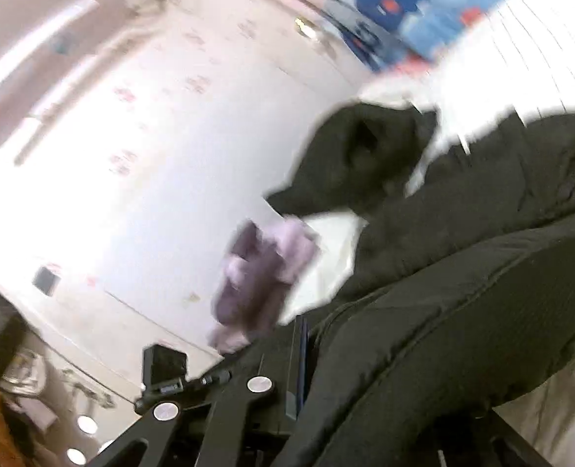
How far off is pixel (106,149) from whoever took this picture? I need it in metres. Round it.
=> 1.05m
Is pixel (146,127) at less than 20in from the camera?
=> no
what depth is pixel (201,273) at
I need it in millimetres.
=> 1084mm
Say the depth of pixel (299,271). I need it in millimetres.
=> 739mm
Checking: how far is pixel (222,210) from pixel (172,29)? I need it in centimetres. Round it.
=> 112cm
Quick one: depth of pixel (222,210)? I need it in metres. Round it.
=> 1.18m
